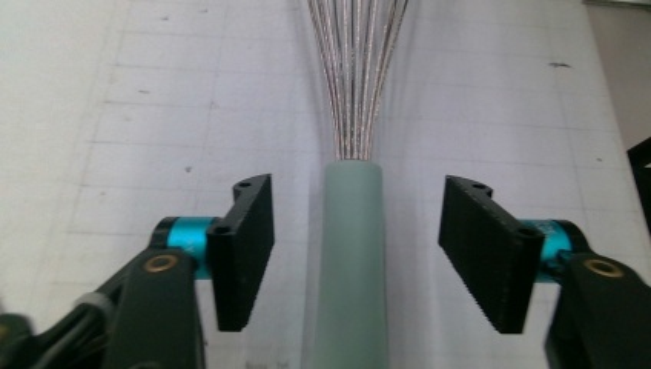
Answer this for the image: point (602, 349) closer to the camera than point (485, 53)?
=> Yes.
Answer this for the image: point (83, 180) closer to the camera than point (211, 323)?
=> No.
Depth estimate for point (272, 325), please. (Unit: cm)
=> Approx. 12.5 centimetres.
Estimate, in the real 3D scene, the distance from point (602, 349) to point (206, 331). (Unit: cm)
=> Approx. 11.4 centimetres.
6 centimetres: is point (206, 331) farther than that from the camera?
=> Yes.
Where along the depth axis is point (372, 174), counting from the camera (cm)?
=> Approx. 11.7 centimetres.
